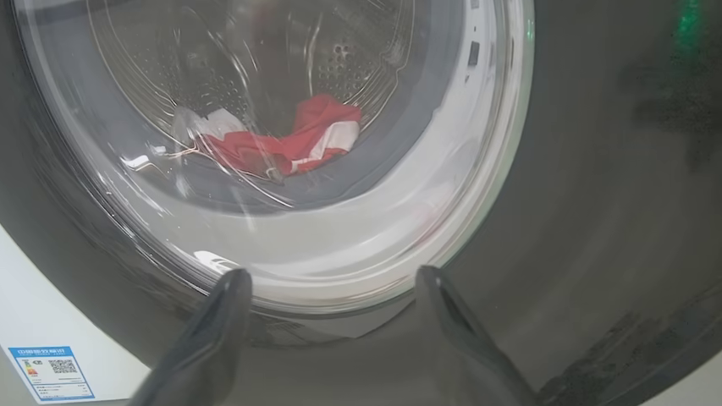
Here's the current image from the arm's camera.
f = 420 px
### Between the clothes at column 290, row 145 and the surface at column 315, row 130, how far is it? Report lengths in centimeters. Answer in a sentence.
A straight line from the surface at column 315, row 130 to the clothes at column 290, row 145 would be 2.9 centimeters long.

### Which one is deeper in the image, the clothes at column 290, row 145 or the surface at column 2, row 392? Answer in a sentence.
Of the surface at column 2, row 392 and the clothes at column 290, row 145, the one with the larger depth is the surface at column 2, row 392.

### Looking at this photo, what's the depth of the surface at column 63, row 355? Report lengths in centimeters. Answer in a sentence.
Along the camera's viewing axis, the surface at column 63, row 355 is 43.2 centimeters out.

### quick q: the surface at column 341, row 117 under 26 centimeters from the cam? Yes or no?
no

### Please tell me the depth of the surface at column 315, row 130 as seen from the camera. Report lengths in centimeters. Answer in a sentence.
The surface at column 315, row 130 appears at a camera distance of 42.7 centimeters.

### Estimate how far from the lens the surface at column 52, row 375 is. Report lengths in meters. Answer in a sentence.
The distance between the lens and the surface at column 52, row 375 is 0.450 meters.

